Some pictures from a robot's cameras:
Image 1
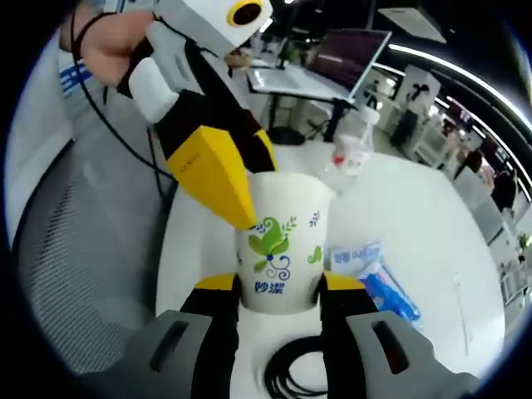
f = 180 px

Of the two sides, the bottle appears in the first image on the right.
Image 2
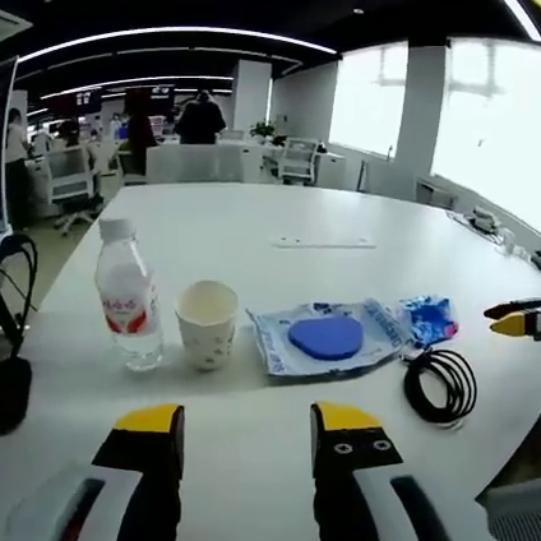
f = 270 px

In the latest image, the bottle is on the left.
